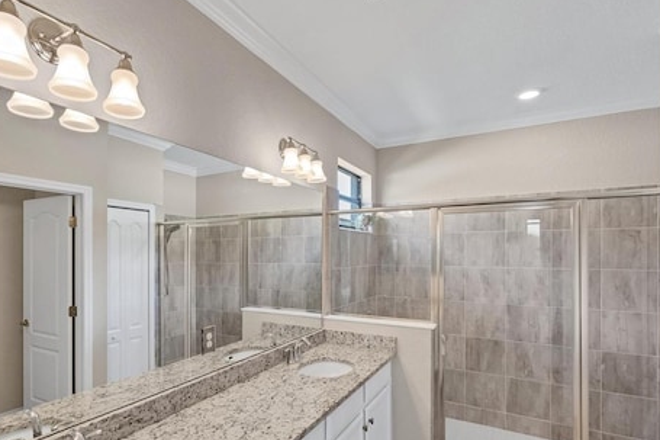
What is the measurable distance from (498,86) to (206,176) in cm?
228

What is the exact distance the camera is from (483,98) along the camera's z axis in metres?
3.17

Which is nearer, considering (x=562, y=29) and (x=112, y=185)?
(x=112, y=185)

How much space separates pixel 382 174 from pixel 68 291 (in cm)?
336

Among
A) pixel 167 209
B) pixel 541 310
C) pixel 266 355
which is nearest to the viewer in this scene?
pixel 167 209

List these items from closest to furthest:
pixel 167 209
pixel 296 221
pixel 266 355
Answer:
pixel 167 209 < pixel 266 355 < pixel 296 221

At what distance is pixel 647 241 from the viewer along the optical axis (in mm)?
2985

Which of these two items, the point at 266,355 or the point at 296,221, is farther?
the point at 296,221

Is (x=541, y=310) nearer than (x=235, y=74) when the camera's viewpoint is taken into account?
No

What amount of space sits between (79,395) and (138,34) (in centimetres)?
139

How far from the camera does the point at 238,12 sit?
1941 mm

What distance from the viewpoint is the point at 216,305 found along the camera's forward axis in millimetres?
1808

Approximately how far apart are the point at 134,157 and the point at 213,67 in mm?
731

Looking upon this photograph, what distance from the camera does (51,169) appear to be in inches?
43.0

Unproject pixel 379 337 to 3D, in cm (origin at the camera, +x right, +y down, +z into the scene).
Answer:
(32, 82, 259)

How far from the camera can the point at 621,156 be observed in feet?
10.9

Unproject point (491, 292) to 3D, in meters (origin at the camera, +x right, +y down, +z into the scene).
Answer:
(1.29, 0.62, 3.25)

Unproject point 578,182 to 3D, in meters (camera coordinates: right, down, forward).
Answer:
(2.00, -0.29, 3.42)

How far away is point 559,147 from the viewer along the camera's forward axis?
11.5 ft

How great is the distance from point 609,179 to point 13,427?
402 centimetres

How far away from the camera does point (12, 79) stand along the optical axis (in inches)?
39.5

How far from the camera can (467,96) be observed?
3.13 metres

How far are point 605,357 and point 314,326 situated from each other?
7.32 feet
